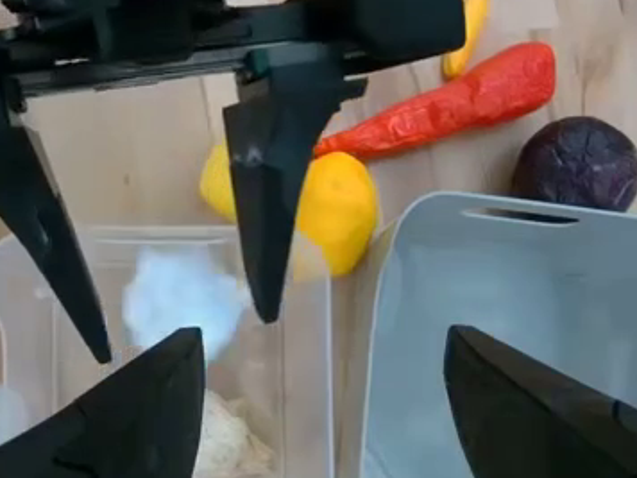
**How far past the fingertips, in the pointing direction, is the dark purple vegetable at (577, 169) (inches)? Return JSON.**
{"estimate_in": 7.6}

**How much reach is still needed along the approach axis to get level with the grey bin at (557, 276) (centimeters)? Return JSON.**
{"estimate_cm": 20.9}

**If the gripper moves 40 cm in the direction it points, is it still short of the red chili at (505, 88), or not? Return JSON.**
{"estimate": false}

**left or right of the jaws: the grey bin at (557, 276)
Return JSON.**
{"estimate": "right"}

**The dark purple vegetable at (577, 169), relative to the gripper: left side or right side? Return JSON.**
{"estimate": "right"}

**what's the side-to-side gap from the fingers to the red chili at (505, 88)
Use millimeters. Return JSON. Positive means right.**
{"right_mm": 114}

